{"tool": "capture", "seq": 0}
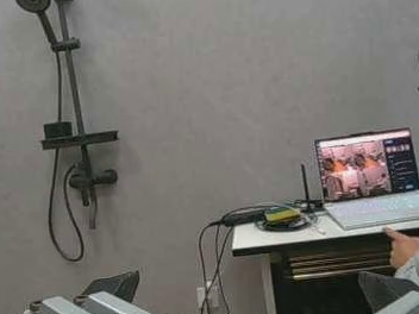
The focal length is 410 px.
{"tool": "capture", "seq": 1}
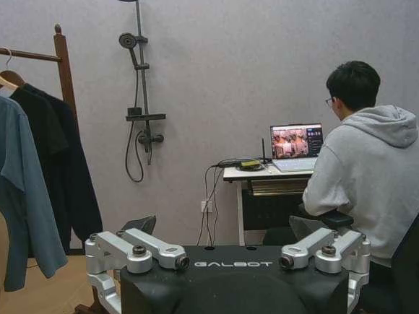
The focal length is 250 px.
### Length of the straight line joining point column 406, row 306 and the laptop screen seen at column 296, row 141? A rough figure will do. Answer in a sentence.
distance from point column 406, row 306 to the laptop screen seen at column 296, row 141 is roughly 3 ft

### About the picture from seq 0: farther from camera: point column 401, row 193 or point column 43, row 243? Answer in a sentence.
Between point column 401, row 193 and point column 43, row 243, the object deeper in the scene is point column 43, row 243.

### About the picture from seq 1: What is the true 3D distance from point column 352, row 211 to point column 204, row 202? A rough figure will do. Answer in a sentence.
Point column 352, row 211 and point column 204, row 202 are 4 ft apart.

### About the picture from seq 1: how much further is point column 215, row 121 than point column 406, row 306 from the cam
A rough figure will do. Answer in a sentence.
Point column 215, row 121 is farther from the camera than point column 406, row 306 by 3 ft.

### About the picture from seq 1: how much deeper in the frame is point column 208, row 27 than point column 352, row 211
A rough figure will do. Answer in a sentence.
Relative to point column 352, row 211, point column 208, row 27 is further back by 3 ft.

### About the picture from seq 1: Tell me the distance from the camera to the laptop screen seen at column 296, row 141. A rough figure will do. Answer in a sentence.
The z-distance from the camera to the laptop screen seen at column 296, row 141 is 5 ft.

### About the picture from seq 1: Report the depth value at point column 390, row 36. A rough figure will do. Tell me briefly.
The depth of point column 390, row 36 is 6 ft.

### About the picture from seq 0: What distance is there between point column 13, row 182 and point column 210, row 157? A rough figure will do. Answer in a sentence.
The 3D distance between point column 13, row 182 and point column 210, row 157 comes to 3 ft.

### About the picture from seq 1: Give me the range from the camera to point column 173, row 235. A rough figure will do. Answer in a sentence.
Point column 173, row 235 appears at a camera distance of 7 ft.

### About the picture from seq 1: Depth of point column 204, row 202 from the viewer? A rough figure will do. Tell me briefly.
The scene depth at point column 204, row 202 is 6 ft.

